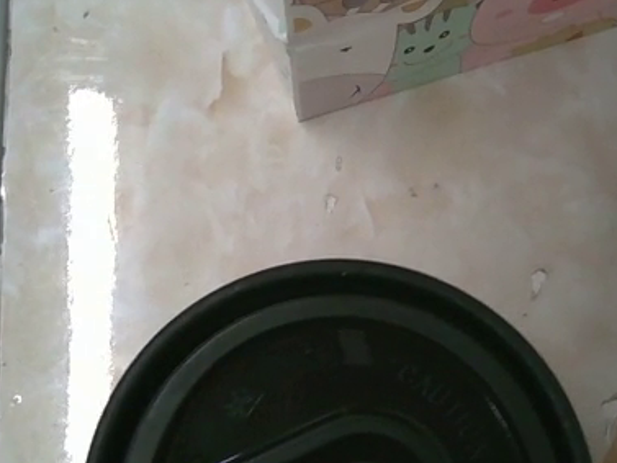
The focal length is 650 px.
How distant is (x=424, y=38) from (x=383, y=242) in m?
0.072

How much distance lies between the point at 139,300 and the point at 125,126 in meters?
0.067

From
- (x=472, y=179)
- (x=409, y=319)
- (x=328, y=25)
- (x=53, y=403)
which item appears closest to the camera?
(x=409, y=319)

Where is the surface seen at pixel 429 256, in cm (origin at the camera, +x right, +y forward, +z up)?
(4.4, 23.4, -0.9)

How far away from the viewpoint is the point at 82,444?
0.217 meters

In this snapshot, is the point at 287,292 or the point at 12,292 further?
the point at 12,292

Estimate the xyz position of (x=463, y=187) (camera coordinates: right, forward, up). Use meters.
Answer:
(0.058, 0.241, 0.016)

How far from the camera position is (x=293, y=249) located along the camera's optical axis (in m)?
0.235

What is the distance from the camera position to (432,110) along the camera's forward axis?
0.249 m

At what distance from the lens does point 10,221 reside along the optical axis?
0.239 meters

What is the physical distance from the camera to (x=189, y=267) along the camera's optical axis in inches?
9.20

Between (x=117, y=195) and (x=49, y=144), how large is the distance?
0.109ft

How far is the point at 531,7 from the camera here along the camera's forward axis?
221 millimetres

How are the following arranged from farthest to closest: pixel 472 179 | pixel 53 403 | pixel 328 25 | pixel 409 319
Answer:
pixel 472 179, pixel 53 403, pixel 328 25, pixel 409 319

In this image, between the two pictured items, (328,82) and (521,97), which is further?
(521,97)

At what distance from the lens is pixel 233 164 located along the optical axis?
0.244m

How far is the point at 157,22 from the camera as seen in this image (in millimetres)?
261

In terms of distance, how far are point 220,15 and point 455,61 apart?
94 millimetres

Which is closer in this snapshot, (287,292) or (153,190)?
(287,292)

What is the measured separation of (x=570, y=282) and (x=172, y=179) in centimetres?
15.1

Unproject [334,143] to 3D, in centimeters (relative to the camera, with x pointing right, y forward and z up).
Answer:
(1.0, 24.6, 3.3)

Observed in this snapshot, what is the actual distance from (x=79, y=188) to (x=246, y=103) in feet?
0.229

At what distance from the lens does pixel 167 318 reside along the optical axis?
22.8 cm
